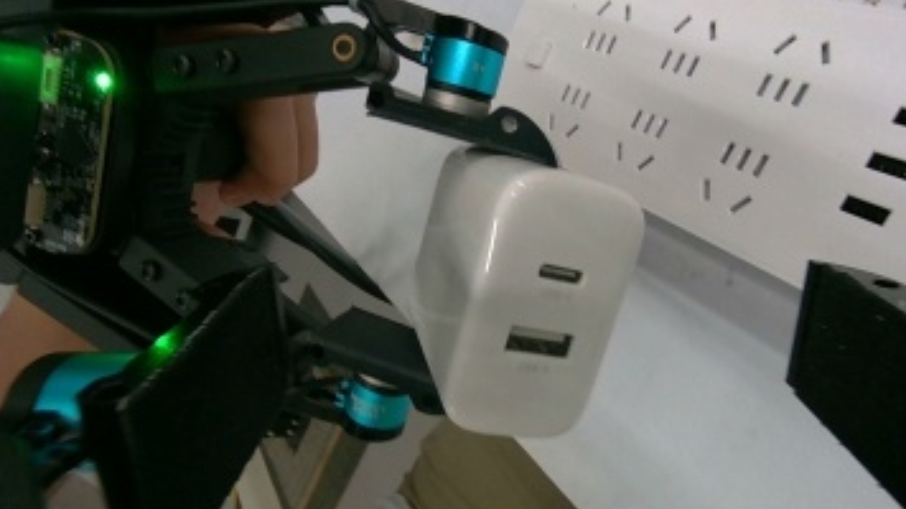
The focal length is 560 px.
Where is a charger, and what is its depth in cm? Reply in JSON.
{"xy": [525, 291], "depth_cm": 7.4}
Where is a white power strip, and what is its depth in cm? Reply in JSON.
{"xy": [752, 110], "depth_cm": 18.9}
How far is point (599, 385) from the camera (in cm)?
24.8
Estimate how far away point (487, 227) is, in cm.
7.3
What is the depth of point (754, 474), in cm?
19.7
